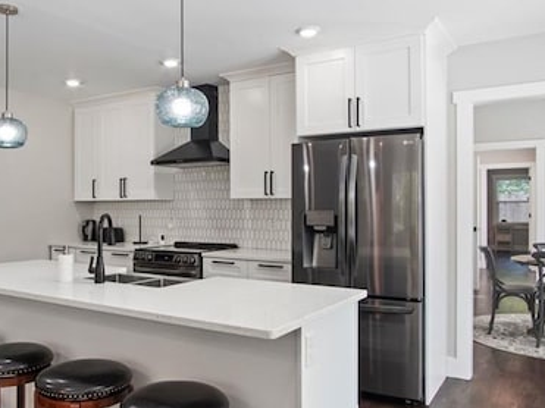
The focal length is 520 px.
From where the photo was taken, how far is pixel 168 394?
1.93 m

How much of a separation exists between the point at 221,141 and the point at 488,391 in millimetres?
3187

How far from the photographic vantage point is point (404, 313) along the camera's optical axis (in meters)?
3.56

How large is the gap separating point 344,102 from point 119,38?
1.71m

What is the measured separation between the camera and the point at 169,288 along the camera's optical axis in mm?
2560

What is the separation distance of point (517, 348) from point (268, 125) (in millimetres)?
3075

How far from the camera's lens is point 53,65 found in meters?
4.34

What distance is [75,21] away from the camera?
10.9 ft

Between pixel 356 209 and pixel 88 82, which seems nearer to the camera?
pixel 356 209

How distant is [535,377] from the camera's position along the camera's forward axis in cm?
415

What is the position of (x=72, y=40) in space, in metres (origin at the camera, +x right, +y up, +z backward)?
(-1.47, 1.20, -3.70)

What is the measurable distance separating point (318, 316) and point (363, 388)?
1.87 metres

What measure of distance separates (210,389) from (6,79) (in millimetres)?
3874

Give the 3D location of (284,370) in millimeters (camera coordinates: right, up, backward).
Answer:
(42, -664, -2074)

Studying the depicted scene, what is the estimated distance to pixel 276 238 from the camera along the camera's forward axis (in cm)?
499

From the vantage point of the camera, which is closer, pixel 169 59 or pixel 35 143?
pixel 169 59

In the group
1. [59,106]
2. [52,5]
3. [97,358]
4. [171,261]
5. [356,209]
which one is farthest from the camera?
[59,106]

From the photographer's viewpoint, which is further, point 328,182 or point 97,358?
point 328,182

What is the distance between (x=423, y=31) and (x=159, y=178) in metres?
3.00

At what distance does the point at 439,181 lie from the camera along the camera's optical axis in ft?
12.9

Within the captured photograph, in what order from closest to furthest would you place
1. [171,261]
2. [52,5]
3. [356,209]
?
[52,5]
[356,209]
[171,261]

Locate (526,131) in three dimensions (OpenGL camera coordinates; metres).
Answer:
(3.37, 0.97, -7.25)

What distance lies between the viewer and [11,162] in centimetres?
518
